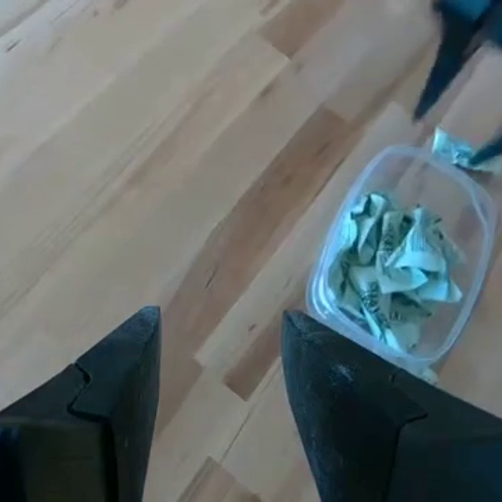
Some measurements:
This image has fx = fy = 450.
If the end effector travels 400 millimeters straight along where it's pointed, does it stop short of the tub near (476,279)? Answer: No
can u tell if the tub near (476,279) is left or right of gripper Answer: Right
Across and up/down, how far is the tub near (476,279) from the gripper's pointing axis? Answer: 210 millimeters to the right / 79 millimeters down
